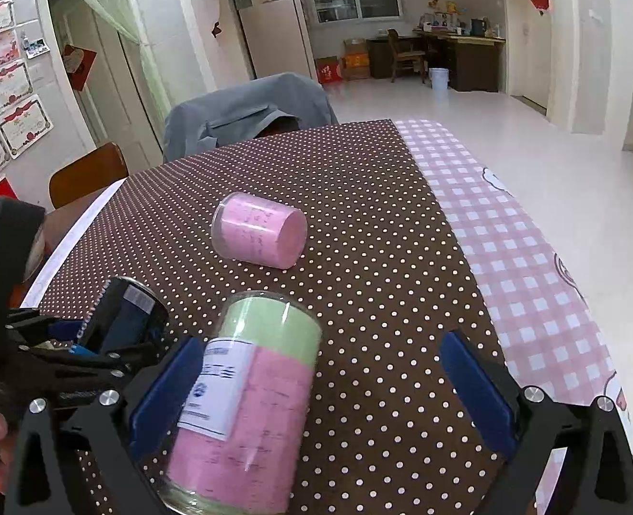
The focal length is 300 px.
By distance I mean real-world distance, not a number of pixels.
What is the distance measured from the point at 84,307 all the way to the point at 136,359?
220mm

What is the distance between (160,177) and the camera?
0.521 metres

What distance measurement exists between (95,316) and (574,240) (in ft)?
5.632

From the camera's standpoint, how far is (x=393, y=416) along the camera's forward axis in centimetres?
16.2

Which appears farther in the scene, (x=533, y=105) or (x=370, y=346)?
(x=533, y=105)

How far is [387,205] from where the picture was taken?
0.310 metres

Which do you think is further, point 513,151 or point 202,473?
point 513,151

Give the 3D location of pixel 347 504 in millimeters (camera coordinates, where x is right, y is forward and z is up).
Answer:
(17, 127, -143)

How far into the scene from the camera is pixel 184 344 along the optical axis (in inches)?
3.88

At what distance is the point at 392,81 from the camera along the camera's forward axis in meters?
3.431

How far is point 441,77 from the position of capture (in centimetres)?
279.6

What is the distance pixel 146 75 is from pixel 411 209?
224.6 centimetres

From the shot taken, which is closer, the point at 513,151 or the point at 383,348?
the point at 383,348

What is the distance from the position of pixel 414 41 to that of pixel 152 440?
4.715m

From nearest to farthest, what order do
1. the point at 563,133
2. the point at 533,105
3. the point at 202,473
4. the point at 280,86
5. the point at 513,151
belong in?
1. the point at 202,473
2. the point at 280,86
3. the point at 513,151
4. the point at 563,133
5. the point at 533,105

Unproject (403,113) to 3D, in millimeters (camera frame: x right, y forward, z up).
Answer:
(806, 2444, 1340)

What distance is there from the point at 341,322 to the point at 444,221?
0.147 meters

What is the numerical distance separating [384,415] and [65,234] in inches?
26.40

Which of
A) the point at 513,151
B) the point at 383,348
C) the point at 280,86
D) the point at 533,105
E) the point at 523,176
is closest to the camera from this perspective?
the point at 383,348

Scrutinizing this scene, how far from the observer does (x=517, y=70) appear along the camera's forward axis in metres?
2.415

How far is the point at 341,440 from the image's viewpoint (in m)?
0.157

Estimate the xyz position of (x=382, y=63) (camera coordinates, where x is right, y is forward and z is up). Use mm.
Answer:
(929, 3492, 2758)

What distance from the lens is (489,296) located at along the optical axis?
20.8 cm
